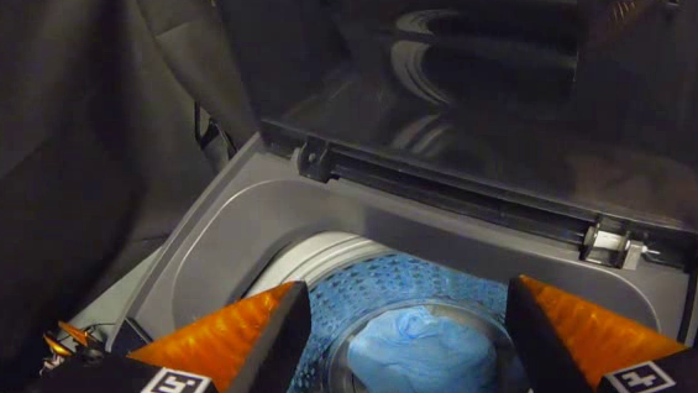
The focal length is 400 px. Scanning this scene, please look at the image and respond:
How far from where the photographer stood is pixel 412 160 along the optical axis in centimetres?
29.4

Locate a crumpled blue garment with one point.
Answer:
(418,372)

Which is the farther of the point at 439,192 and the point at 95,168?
the point at 95,168

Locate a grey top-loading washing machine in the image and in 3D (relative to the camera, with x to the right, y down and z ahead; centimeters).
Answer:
(227, 235), at (-10.2, 4.0, 33.2)

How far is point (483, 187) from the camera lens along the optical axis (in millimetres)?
279

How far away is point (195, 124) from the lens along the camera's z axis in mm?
1070

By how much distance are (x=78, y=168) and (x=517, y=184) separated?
1.035 metres

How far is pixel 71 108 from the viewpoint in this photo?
0.774m

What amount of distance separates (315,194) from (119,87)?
778 mm

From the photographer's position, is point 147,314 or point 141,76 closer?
point 147,314

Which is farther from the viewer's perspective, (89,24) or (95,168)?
(95,168)

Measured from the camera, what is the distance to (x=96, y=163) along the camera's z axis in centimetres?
92.3

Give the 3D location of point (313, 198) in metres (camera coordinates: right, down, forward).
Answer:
(-0.031, 0.003, 0.352)

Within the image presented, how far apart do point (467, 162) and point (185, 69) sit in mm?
822

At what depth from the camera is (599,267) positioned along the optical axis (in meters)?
0.239

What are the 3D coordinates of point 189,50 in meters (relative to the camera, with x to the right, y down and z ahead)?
(-0.378, -0.361, 0.821)

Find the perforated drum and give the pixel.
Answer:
(399,277)

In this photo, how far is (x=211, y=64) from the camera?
0.852 metres

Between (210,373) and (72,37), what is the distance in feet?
3.012

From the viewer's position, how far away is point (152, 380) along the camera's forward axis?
0.081 meters
